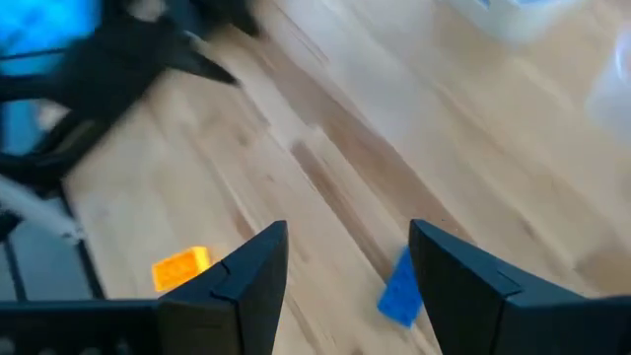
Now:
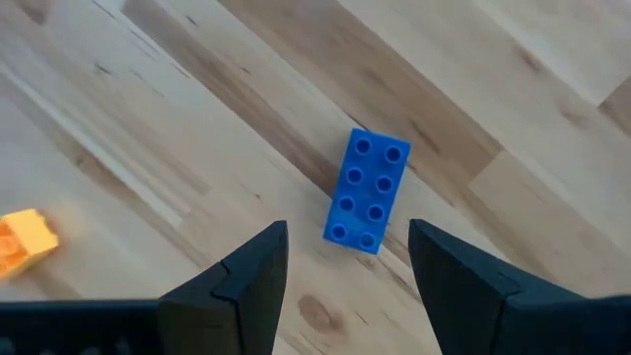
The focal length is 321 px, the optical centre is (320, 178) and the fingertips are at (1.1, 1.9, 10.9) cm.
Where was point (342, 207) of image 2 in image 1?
[392, 291]
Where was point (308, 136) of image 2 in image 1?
[378, 241]
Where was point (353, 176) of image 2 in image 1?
[402, 273]
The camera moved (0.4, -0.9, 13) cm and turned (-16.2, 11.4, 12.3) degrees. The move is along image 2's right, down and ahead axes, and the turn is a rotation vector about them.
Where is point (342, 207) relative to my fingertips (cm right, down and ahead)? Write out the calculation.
Same point in image 1: (392, 291)
Lens distortion: small, but the point shifts too little to triangulate reliably
Estimated depth ≈ 17.4 cm
Right of the camera = (x − centre x) × depth ÷ focal length = (342 − 320) × 17.4 ÷ 321 = 1.2 cm
Down from the camera = (y − centre y) × depth ÷ focal length = (207 − 178) × 17.4 ÷ 321 = 1.6 cm
From the fingertips = (right, down, depth) − fingertips = (1.2, 1.6, 17.4) − (1.1, 1.9, 10.9) = (0.1, -0.3, 6.5) cm
Between the fingers? no
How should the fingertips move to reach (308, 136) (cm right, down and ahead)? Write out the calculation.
Same point in image 1: (378, 241)
Lens distortion: small
With the camera's turn undone = (378, 241) rotated by (16.2, -11.4, -12.3) degrees = (315, 143)
Parallax in x = 315 − 308 = 7 px, too small to triangulate
Estimated depth ≈ 19.3 cm
Right of the camera = (x − centre x) × depth ÷ focal length = (308 − 320) × 19.3 ÷ 321 = -0.7 cm
Down from the camera = (y − centre y) × depth ÷ focal length = (136 − 178) × 19.3 ÷ 321 = -2.5 cm
From the fingertips = (right, down, depth) − fingertips = (-0.7, -2.5, 19.3) − (1.1, 1.9, 10.9) = (-1.8, -4.4, 8.4) cm
Between the fingers? no
